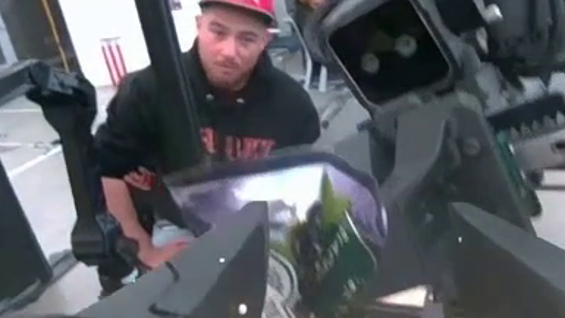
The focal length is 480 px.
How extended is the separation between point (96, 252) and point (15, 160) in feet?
13.059

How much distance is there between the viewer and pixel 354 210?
4.61 inches

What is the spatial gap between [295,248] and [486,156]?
0.250 feet

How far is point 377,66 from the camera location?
197 millimetres

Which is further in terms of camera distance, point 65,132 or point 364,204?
point 65,132

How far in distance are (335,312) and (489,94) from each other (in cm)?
11.6

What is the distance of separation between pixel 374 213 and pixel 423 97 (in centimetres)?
9.0

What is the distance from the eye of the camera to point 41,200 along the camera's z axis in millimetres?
3439

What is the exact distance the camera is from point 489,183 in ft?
0.501

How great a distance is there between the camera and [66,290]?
8.032ft

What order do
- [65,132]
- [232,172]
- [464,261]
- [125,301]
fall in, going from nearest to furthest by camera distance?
[125,301], [464,261], [232,172], [65,132]

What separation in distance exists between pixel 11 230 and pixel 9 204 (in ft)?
0.417

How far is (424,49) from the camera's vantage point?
0.186 m

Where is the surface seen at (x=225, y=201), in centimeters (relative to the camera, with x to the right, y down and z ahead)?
(-1.4, 1.0, 11.8)

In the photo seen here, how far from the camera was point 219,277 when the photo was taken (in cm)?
7.0

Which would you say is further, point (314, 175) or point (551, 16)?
point (551, 16)

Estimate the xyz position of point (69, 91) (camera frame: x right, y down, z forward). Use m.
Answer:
(-0.327, -0.105, 0.756)

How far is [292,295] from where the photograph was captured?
120 mm

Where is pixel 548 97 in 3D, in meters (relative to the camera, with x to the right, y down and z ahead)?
(0.092, -0.021, 0.156)

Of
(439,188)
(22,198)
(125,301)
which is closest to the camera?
(125,301)

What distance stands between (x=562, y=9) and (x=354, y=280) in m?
0.178

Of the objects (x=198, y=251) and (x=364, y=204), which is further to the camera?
(x=364, y=204)

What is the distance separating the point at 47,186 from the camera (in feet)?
12.013
